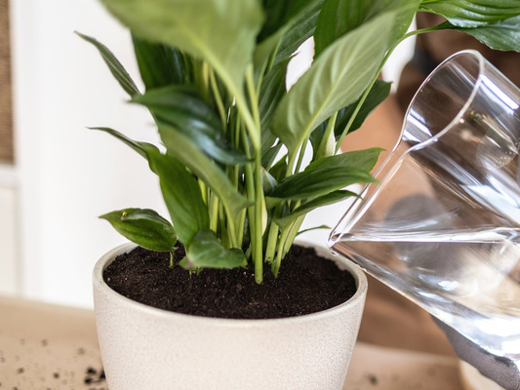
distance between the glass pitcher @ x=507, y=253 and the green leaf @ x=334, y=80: 171 mm.
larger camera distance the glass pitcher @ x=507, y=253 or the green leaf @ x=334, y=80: The glass pitcher.
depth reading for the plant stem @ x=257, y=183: 476 mm.
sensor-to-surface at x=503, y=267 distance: 529 mm.
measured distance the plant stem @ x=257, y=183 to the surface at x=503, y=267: 169 mm.
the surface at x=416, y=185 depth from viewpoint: 478 mm.
